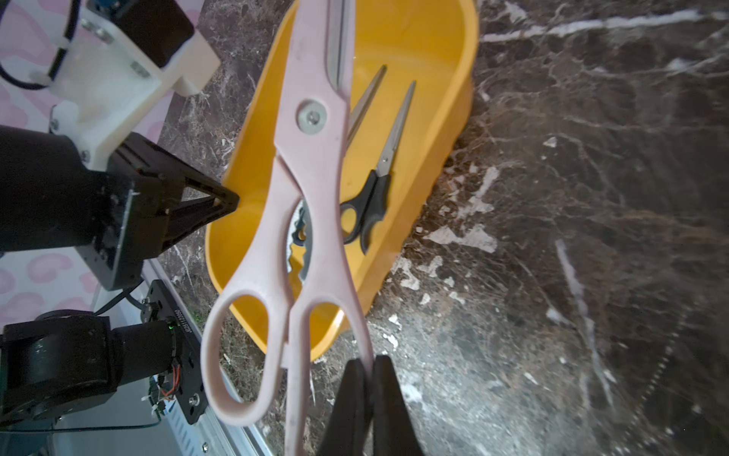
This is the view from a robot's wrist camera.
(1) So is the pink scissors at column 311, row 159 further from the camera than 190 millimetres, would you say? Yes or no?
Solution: No.
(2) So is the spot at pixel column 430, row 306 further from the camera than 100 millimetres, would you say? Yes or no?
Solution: Yes.
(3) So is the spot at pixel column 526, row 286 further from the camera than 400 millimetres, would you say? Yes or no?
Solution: No.
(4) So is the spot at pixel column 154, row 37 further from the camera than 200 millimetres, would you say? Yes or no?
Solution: No.
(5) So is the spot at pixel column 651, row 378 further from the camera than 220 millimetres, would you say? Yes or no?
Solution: No.
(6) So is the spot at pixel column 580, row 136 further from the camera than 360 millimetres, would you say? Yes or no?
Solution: No.
